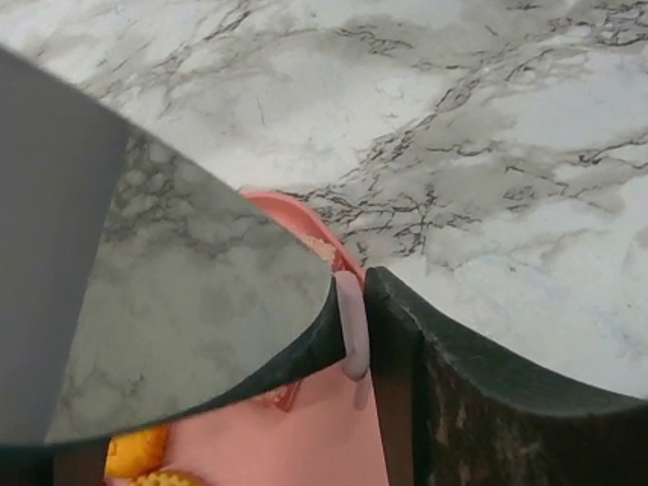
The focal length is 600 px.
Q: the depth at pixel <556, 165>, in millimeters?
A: Somewhere near 282 mm.
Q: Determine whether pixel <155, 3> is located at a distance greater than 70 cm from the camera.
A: No
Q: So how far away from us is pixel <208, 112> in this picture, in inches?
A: 12.2 in or so.
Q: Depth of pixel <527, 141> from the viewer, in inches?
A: I'd estimate 11.3 in.
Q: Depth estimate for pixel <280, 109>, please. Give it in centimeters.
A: About 30.6 cm.
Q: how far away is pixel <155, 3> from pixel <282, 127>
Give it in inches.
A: It's about 4.8 in.
